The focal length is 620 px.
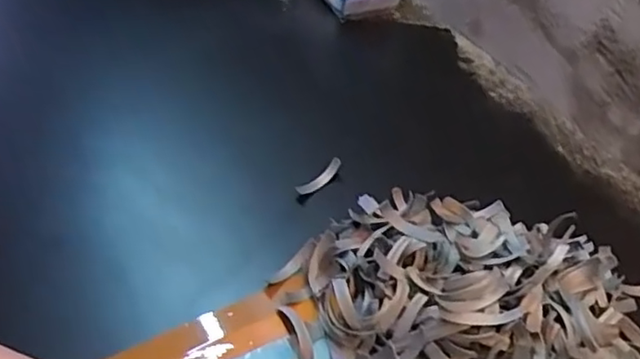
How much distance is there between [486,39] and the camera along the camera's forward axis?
2.653ft

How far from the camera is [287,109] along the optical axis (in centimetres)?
84.8

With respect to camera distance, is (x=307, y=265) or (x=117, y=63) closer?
(x=307, y=265)

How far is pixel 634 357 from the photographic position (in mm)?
407

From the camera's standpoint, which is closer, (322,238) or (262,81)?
(322,238)

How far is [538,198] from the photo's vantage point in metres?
0.616

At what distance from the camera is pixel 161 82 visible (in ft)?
2.690

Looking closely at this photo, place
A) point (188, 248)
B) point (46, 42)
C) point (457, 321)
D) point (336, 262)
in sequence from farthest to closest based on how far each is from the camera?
point (188, 248), point (46, 42), point (336, 262), point (457, 321)

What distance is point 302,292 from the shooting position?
458mm

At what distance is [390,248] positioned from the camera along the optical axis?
1.449ft

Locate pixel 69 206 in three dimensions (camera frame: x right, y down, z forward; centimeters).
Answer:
(-35.6, 3.8, 88.3)

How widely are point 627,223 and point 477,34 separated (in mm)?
351

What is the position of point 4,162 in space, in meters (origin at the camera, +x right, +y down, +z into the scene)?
(-0.417, -0.022, 0.822)

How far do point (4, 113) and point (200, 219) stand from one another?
0.944 feet

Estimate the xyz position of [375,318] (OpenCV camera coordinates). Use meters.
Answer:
(0.037, 0.093, 0.414)

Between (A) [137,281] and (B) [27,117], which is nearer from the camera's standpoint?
(B) [27,117]

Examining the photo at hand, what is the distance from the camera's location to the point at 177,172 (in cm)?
88.2

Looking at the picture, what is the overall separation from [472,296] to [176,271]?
1.972ft

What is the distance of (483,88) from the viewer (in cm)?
69.1

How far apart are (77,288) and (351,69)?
1.718ft

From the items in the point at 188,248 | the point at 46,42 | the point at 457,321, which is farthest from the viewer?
the point at 188,248

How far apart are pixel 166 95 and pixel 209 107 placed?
2.33 inches

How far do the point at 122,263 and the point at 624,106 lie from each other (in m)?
0.716
